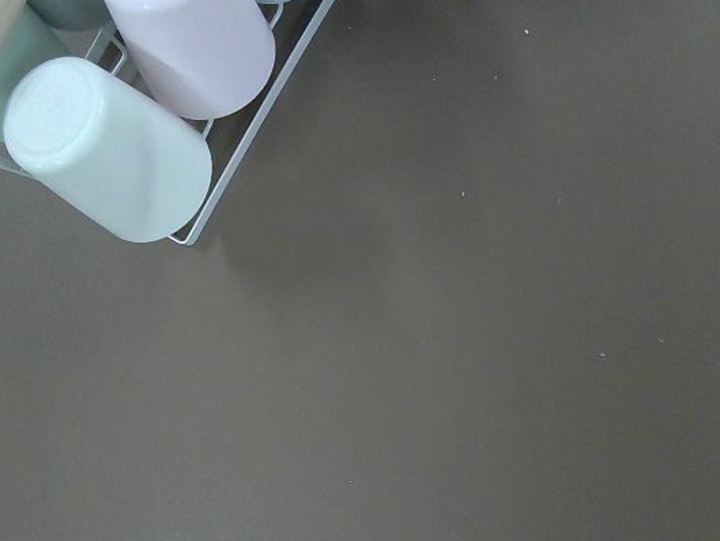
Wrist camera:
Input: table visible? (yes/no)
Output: yes
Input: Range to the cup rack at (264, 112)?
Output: 43.1 cm
